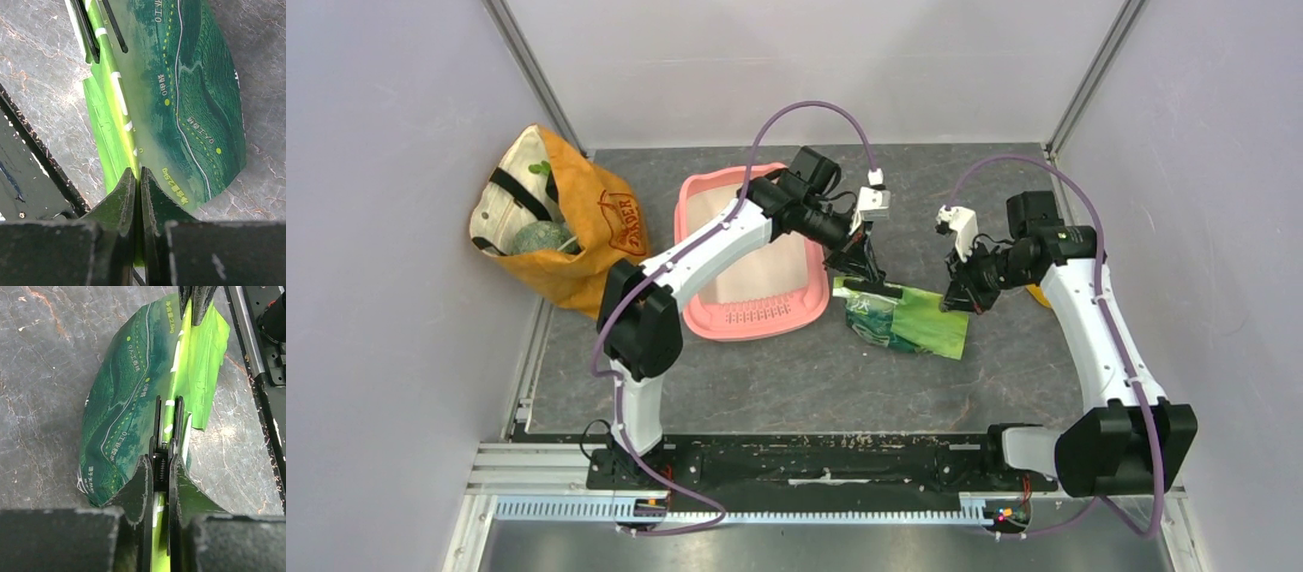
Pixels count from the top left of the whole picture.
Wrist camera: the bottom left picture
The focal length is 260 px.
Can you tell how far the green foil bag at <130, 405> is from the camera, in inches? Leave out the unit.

8.9

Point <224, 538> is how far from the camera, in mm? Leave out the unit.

31

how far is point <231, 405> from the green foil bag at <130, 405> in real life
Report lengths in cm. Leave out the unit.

21.4

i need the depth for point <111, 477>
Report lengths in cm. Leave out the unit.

21.2

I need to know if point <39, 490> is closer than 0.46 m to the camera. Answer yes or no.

Yes.

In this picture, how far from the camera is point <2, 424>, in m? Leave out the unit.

0.330

